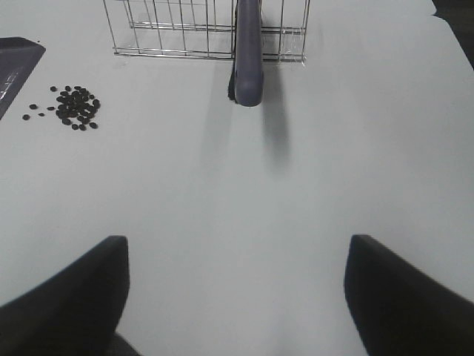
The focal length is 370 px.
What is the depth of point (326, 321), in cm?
33.4
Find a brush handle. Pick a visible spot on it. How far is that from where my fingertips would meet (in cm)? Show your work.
Where the fingertips would meet: pixel (237, 261), depth: about 12.0 cm
Brush handle: pixel (249, 58), depth: about 35.2 cm
Forward = object depth - fingertip depth = 35.2 - 12.0 = 23.2 cm
Right of the fingertips: about 1.1 cm
Down from the fingertips: about -13.2 cm
Straight-line distance = sqrt(forward^2 + right^2 + down^2) = sqrt(23.2^2 + 1.1^2 + (-13.2)^2) = 26.7 cm
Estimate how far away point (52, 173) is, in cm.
43.8
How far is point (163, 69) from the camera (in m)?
0.566
